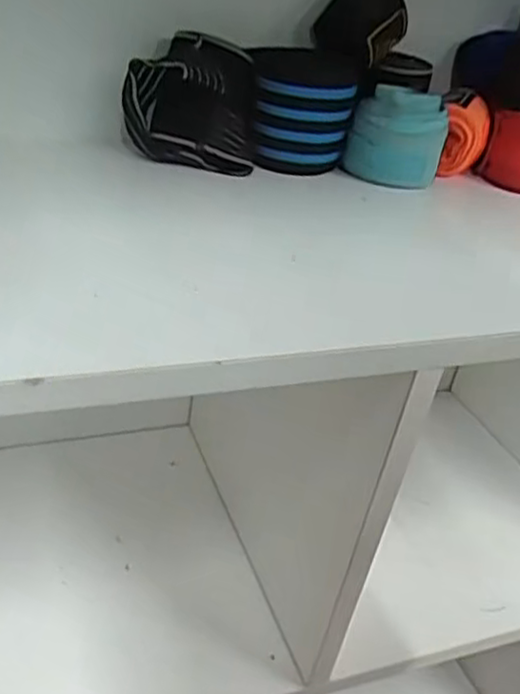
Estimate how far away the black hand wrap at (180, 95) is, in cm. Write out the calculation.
Edges: (189, 31), (189, 167)
Actual span ≈ 9.9 cm
Span in the image = 167 - 31 = 136 px
Focal length ≈ 680 px
Depth = focal length × actual span / span in the image = 680 × 9.9 / 136 = 49.5 cm
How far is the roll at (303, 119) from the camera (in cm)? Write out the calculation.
Edges: (303, 48), (303, 175)
Actual span ≈ 10.0 cm
Span in the image = 175 - 48 = 127 px
Depth = focal length × actual span / span in the image = 680 × 10.0 / 127 = 53.5 cm
